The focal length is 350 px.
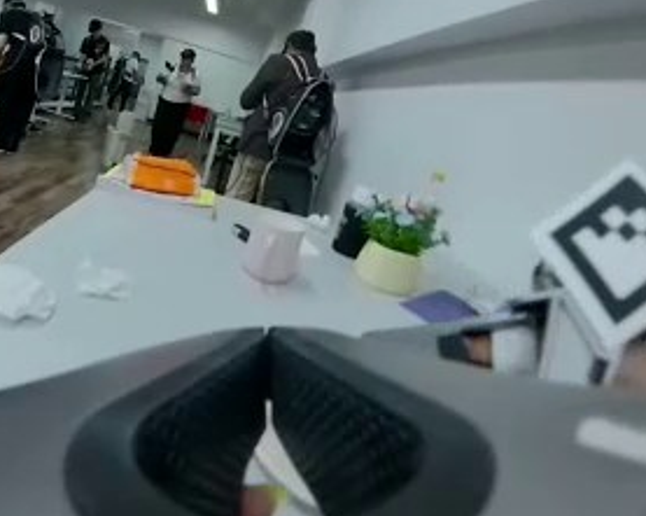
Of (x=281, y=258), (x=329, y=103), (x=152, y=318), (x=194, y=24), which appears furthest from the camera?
(x=194, y=24)

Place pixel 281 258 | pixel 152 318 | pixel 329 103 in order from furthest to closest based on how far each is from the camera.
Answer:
pixel 329 103
pixel 281 258
pixel 152 318

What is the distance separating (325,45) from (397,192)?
5.042 feet

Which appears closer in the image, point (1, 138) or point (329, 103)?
point (329, 103)

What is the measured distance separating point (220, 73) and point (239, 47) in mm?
414

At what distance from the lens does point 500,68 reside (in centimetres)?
99.6

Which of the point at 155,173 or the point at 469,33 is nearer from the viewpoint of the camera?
the point at 155,173

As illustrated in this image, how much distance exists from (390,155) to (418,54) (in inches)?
19.05

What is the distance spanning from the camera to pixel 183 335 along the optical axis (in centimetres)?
36.1

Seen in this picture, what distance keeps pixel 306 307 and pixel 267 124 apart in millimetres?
1347

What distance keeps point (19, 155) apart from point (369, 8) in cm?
318.4

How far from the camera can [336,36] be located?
2.10m

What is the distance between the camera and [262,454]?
261 millimetres

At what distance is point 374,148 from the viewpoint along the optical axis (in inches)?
67.59

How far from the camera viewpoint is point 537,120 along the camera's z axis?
86.9 cm

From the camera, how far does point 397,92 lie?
5.196 feet

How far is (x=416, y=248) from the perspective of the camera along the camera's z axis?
0.70 meters

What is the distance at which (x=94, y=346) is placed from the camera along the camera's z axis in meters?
0.29

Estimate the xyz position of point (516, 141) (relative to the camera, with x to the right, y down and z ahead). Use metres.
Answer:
(0.563, -0.301, 0.936)

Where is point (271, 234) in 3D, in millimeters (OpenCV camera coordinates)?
(-75, -33, 520)

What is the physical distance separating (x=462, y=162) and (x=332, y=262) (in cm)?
67.2

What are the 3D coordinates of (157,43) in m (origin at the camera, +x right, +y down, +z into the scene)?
(-1.990, -2.563, 3.407)

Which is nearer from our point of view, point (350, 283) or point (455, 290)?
point (350, 283)
